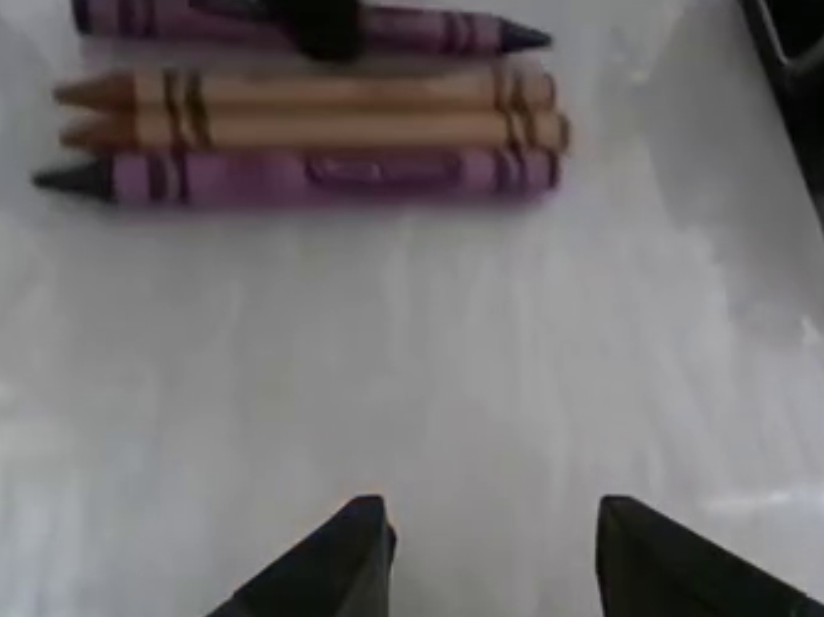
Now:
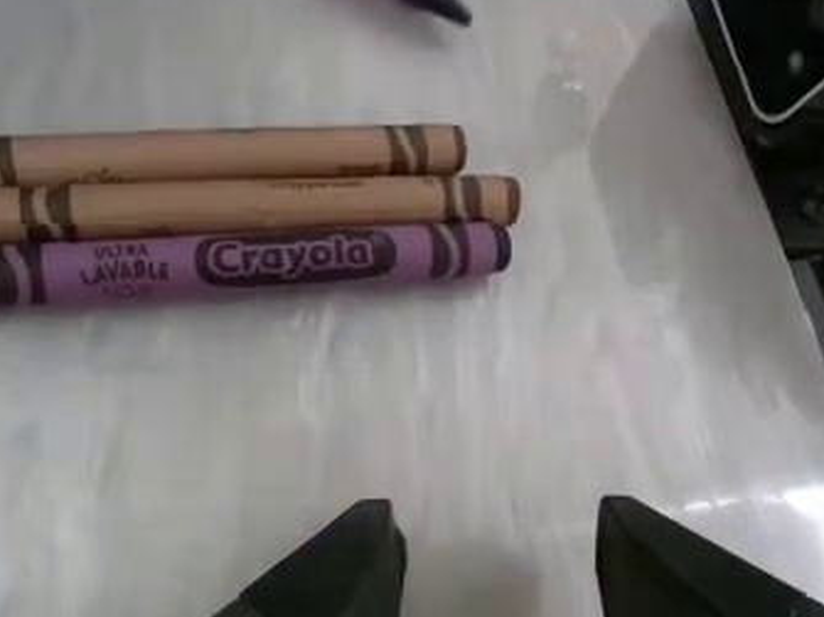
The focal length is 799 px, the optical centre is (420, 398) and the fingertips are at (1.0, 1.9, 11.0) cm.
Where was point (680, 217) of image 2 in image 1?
[716, 164]
